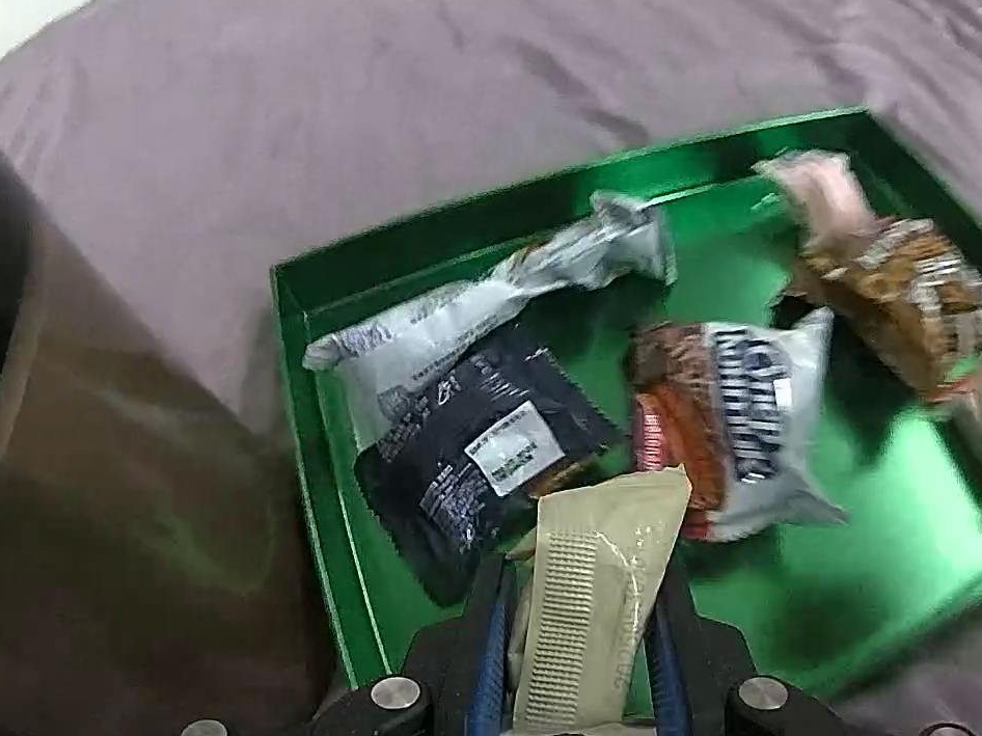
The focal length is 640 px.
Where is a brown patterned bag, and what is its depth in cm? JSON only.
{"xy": [902, 299], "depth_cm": 20.2}
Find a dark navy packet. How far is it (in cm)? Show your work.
Pixel: (482, 460)
Opposite edges: (394, 542), (562, 371)
Apparent size = sqrt((562 - 394)^2 + (542 - 371)^2) = 240 px
Real size: about 7.5 cm
Depth = focal length * real size / apparent size = 640 * 7.5 / 240 = 20.0 cm
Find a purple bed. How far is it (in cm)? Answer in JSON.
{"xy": [466, 19], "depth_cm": 36.2}
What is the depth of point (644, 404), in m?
0.197
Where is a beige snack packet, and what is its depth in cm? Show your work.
Pixel: (601, 610)
Opposite edges: (523, 592), (652, 609)
Apparent size = sqrt((652 - 523)^2 + (609 - 592)^2) = 130 px
Real size: about 2.1 cm
Depth = focal length * real size / apparent size = 640 * 2.1 / 130 = 10.3 cm
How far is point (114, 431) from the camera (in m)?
0.105
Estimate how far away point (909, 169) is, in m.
0.265
